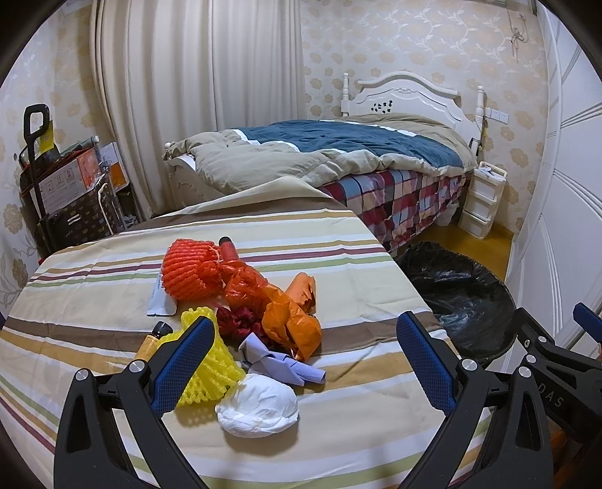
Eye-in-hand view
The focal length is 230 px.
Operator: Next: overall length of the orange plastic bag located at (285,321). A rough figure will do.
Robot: Approximately 5 centimeters
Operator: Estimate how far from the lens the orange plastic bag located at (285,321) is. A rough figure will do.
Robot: Approximately 18 centimeters
